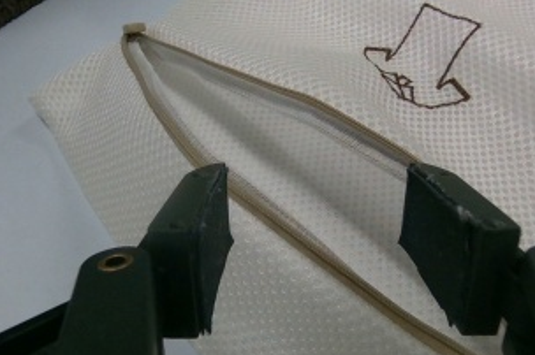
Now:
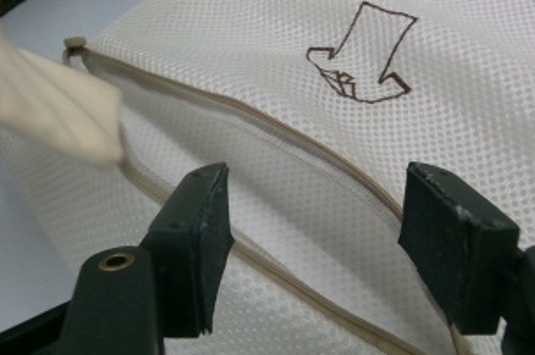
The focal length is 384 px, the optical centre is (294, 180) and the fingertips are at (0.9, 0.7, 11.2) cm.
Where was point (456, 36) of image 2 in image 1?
[521, 45]
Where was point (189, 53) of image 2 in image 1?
[246, 44]
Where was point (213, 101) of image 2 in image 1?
[274, 92]
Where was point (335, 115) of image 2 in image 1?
[395, 117]
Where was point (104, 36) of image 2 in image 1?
[161, 22]
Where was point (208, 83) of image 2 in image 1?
[268, 75]
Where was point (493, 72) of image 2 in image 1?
out of view
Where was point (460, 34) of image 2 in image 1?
[525, 43]
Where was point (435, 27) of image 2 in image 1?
[499, 34]
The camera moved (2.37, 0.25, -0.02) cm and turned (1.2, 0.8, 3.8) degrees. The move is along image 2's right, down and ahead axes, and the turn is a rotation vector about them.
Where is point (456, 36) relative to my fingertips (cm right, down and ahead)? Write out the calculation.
Match in image 1: (521, 45)
Lens distortion: small
Without the rotation = (521, 45) rotated by (-1.2, -0.8, -3.8) degrees = (503, 41)
Shift in x = 503 - 456 = 47 px
Pixels from centre = 503 - 294 = 209 px
Depth = (focal length * move right - pixels from centre * move ahead) / shift = (384 * 2.37 - 209 * (-0.02)) / 47 = (910.08 - (-4.18)) / 47 = 914.26 / 47 = 19.5 cm
Right of the camera = (x - centre x) * depth / focal length = (456 - 294) * 19.5 / 384 = 8.2 cm
Down from the camera = (y - centre y) * depth / focal length = (36 - 180) * 19.5 / 384 = -7.3 cm
Offset = (right, down, depth) - fingertips = (8.2, -7.3, 19.5) - (0.9, 0.7, 11.2) = (7.3, -8.0, 8.3) cm
Would closing now pinch that exact spot? no
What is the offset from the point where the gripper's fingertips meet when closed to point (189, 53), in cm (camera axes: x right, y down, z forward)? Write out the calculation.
Match in image 1: (246, 44)
Lens distortion: small
Without the rotation = (246, 44) rotated by (-1.2, -0.8, -3.8) degrees = (232, 56)
Shift in x = 232 - 189 = 43 px
Pixels from centre = 232 - 294 = -62 px
Depth = (focal length * move right - pixels from centre * move ahead) / shift = (384 * 2.37 - (-62) * (-0.02)) / 43 = (910.08 - 1.24) / 43 = 908.84 / 43 = 21.1 cm
Right of the camera = (x - centre x) * depth / focal length = (189 - 294) * 21.1 / 384 = -5.8 cm
Down from the camera = (y - centre y) * depth / focal length = (53 - 180) * 21.1 / 384 = -7.0 cm
Offset = (right, down, depth) - fingertips = (-5.8, -7.0, 21.1) - (0.9, 0.7, 11.2) = (-6.7, -7.7, 9.9) cm
Would closing now pinch that exact spot? no
